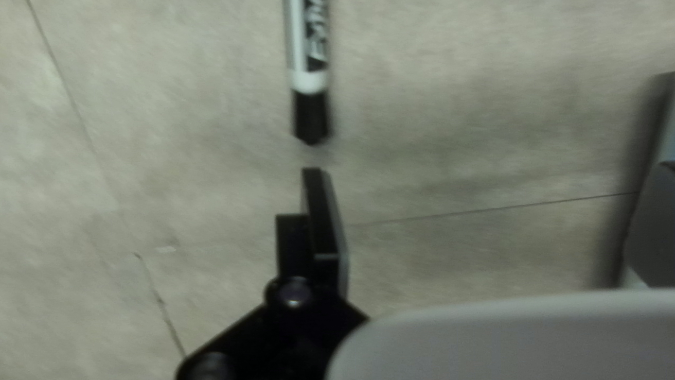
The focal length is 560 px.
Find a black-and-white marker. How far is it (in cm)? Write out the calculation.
Pixel: (308, 132)
Endpoints: (285, 21), (326, 20)
Apparent span = √((326 − 285)² + (21 − 20)²) = 41 px
Real span ≈ 1.8 cm
Depth = focal length × real span / apparent span = 560 × 1.8 / 41 = 24.6 cm
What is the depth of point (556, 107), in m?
0.264
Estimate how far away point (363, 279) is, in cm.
33.3
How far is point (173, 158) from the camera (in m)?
0.295
